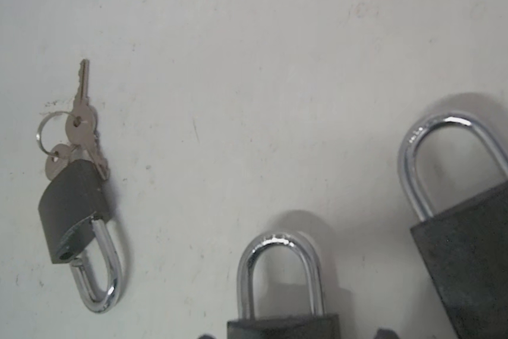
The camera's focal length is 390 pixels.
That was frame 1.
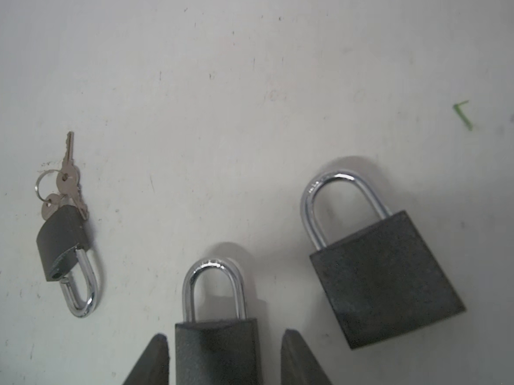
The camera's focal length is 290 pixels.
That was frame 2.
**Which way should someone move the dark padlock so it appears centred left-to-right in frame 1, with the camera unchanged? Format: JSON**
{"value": "right"}

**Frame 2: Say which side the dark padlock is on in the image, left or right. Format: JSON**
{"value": "left"}

